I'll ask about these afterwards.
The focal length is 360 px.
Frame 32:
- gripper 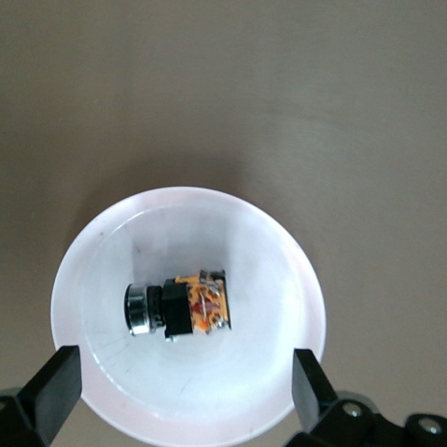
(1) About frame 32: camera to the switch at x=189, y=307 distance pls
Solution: 8.9 inches or so.
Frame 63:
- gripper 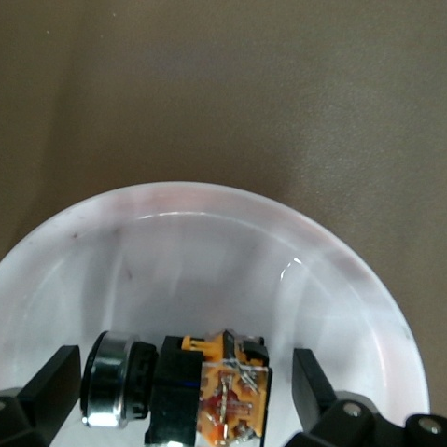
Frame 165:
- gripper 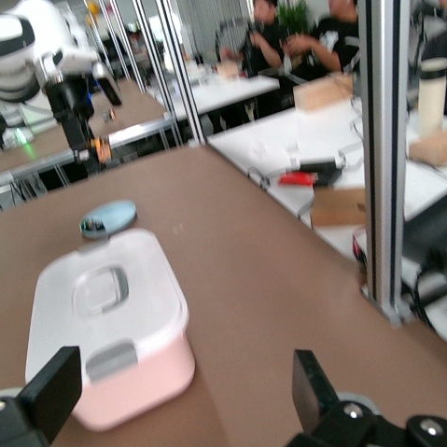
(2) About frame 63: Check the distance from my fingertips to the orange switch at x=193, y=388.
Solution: Around 1.5 inches, I'd say.
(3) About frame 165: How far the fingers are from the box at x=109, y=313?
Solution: 16.3 inches in a straight line.
